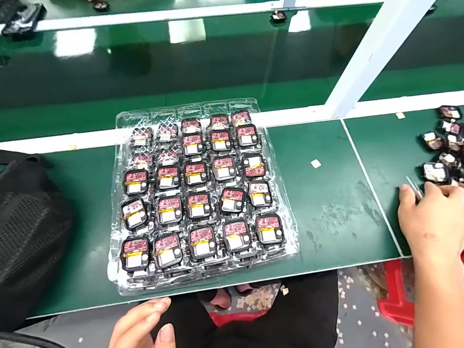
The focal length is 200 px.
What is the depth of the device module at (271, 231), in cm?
29.0
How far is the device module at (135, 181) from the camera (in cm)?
32.4
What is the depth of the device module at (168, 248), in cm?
28.0
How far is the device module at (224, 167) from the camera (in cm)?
33.9
